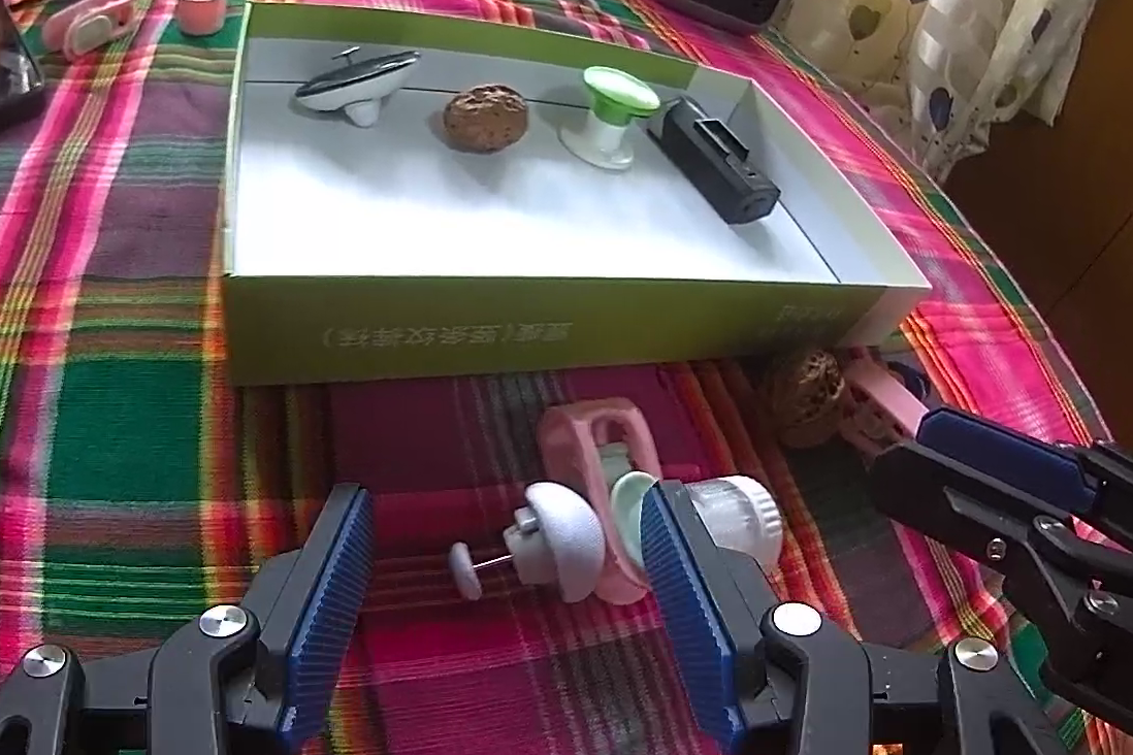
Q: Does the width of the brown wrinkled walnut @ (486, 120) fall short of 1cm? Reply YES or NO.
A: NO.
Q: Judging by the image, which way, down or up, should the pink clip @ (572, 432) go to reach the brown wrinkled walnut @ (486, 120)?
A: up
Q: The brown wrinkled walnut @ (486, 120) stays put while the pink clip @ (572, 432) is moved to it. Is that move closer to the camera or farther from the camera?
A: farther
